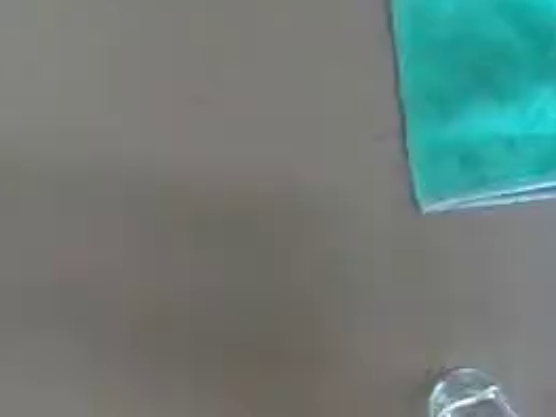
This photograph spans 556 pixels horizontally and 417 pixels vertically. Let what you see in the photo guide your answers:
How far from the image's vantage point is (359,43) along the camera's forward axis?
1.738 ft

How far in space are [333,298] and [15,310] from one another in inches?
9.27

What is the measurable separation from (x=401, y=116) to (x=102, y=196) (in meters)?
0.210

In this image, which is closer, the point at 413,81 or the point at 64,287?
the point at 413,81

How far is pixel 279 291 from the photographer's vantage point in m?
0.558

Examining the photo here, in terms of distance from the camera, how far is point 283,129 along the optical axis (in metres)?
0.544

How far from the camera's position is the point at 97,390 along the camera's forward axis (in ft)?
1.931

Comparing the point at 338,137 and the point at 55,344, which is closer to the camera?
the point at 338,137

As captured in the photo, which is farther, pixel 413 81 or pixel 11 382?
pixel 11 382

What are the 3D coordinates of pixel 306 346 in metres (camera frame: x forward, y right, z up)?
(0.560, 0.019, -0.096)

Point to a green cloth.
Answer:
[498, 83]

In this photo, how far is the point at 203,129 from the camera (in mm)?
552

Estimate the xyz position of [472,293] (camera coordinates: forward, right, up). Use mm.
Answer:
(538, 126, -57)

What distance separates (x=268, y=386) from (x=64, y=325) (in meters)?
0.156

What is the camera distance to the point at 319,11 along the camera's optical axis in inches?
20.90

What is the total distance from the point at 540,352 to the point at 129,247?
0.285m

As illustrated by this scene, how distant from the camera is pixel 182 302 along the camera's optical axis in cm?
57.0

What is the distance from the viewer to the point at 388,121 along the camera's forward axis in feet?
1.748
